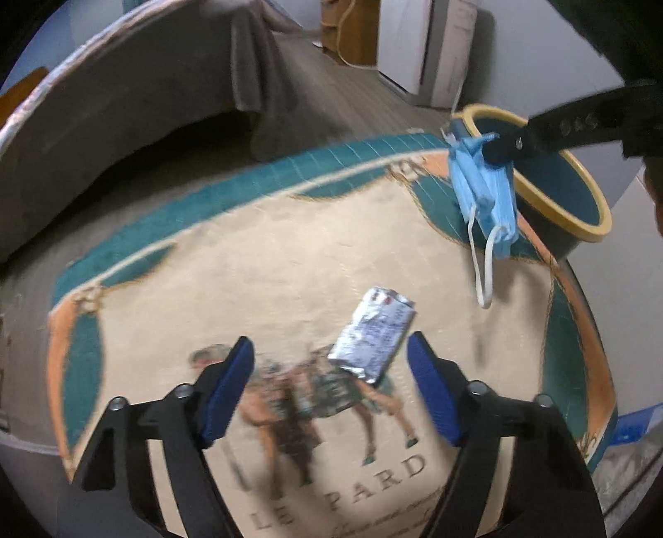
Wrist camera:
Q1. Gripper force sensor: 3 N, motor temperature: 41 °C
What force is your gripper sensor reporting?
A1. My gripper force sensor is reporting 3 N.

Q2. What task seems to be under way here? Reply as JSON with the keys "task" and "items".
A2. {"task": "clearing rubbish into a bin", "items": ["blue face mask", "silver foil packet"]}

Q3. Which of the foil wrapper located at <375, 331> and the spot located at <249, 257> is at the front, depth-wise?
A3. the foil wrapper

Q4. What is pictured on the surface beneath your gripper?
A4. It shows an animal that looks like a horse, with large printed lettering below it.

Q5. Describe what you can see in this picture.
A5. Your open gripper is over a cream and teal printed surface with a silver foil packet on it, while another black tool holds a blue face mask beside a yellow-rimmed bin.

